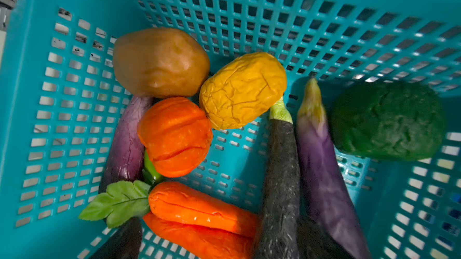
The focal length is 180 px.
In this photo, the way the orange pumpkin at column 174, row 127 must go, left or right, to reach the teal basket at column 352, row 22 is right.
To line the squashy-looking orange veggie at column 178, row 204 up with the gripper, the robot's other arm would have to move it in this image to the right.
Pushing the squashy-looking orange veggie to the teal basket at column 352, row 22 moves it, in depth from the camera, closer
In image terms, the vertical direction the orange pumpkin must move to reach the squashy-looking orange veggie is down.
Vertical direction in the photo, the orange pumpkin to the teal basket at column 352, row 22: up.
